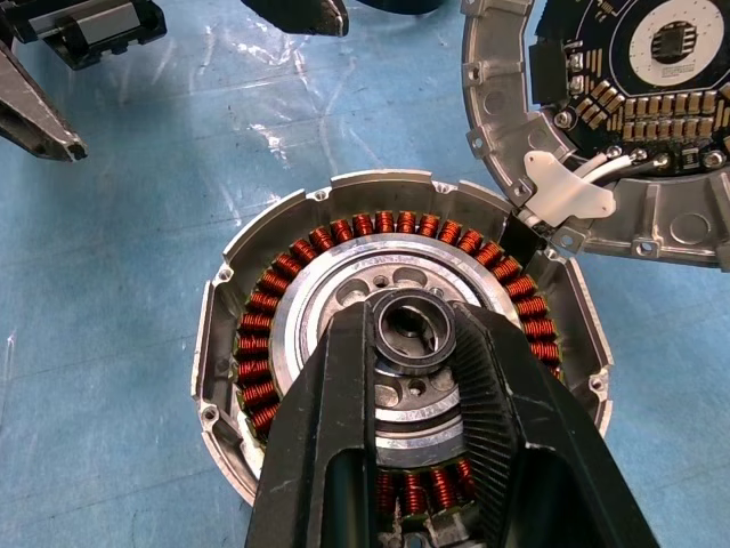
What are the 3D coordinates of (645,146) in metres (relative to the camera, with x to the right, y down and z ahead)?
(0.063, -0.029, 0.098)

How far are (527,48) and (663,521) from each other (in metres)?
0.125

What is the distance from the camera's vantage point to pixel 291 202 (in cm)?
11.7

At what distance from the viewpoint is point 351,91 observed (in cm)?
20.5

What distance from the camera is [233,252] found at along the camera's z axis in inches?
4.39

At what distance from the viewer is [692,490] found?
0.121m

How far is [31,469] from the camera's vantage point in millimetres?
125

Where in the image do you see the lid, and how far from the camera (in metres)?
(638, 126), 0.097 metres

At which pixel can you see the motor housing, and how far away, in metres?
(245, 331), 0.106 metres

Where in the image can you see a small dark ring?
(413,329)

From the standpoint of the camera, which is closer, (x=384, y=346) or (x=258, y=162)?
(x=384, y=346)

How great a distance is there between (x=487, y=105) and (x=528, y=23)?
20mm

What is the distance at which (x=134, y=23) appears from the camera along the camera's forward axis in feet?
0.505

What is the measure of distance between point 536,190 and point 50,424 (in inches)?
5.96

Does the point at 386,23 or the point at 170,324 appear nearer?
the point at 170,324

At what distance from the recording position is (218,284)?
107 mm

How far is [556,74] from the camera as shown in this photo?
0.105 m

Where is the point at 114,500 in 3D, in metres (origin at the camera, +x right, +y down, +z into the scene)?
(-0.067, 0.061, 0.121)

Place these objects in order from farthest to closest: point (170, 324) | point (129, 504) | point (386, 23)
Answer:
point (386, 23)
point (170, 324)
point (129, 504)

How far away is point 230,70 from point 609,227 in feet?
0.601
